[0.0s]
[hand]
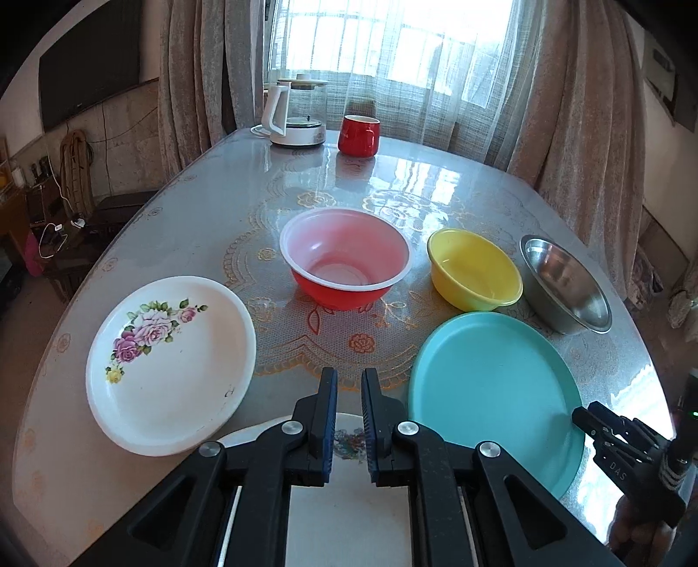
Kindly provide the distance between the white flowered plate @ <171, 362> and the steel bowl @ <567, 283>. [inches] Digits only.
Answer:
19.0
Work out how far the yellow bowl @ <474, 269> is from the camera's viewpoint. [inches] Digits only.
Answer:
11.7
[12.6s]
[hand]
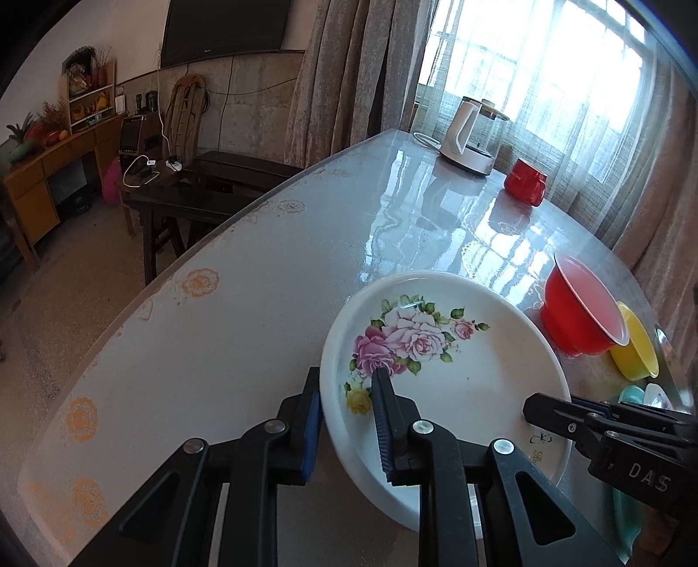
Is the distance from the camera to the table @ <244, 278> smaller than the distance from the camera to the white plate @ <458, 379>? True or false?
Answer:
False
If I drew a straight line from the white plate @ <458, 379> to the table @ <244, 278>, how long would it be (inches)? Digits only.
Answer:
5.8
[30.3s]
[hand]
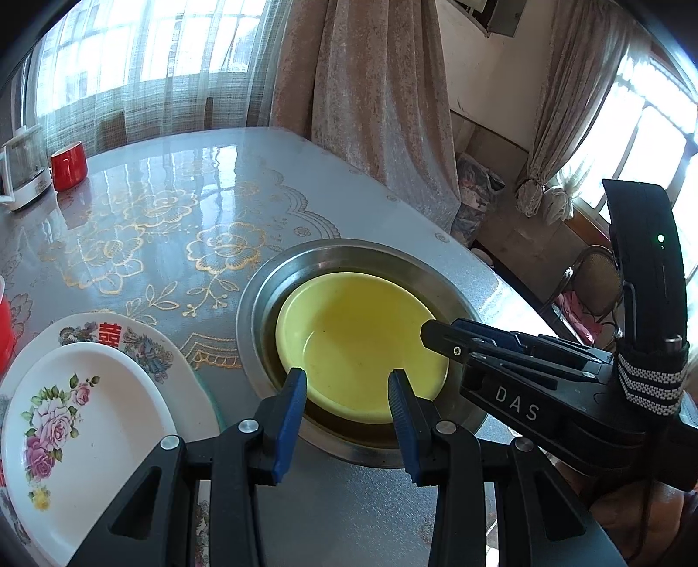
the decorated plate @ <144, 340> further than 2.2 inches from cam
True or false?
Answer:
True
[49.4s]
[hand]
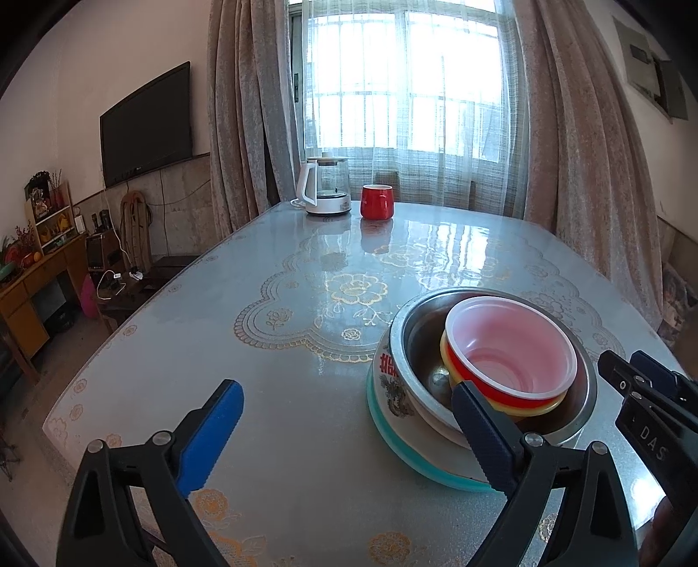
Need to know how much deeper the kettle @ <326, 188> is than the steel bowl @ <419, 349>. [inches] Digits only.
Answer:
18.9
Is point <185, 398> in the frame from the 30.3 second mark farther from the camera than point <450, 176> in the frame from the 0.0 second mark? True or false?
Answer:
False
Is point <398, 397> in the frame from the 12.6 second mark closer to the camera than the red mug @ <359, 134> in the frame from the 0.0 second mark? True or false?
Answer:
True
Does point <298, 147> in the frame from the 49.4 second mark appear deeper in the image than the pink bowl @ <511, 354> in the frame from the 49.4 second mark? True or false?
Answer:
True
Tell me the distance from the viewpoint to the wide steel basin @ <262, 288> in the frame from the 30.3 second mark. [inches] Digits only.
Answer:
6.4
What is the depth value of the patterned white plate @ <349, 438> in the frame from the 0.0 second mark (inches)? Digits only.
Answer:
5.3
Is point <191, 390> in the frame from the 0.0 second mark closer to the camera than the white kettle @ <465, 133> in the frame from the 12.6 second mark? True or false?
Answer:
True
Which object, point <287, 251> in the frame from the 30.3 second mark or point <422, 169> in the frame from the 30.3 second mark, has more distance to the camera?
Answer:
point <422, 169> in the frame from the 30.3 second mark
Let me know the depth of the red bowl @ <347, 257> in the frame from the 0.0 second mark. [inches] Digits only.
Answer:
10.7
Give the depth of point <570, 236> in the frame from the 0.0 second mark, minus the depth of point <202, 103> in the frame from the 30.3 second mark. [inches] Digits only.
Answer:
-7.2
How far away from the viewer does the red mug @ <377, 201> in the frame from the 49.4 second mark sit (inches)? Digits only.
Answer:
24.9
